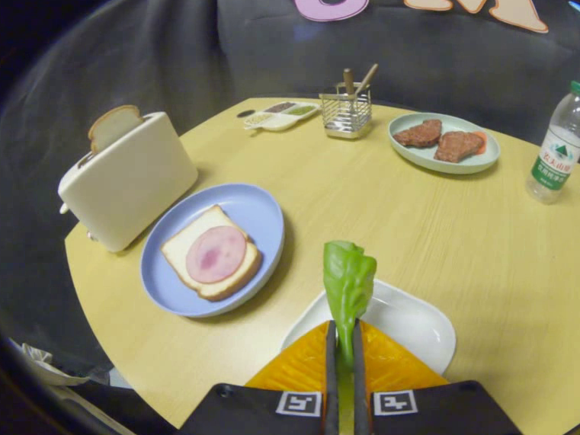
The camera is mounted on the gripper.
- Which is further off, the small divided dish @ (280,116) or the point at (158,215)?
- The small divided dish @ (280,116) sits farther back.
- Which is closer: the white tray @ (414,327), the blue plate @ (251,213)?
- the white tray
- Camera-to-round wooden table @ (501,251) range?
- The camera is 8.4 in from the round wooden table @ (501,251).
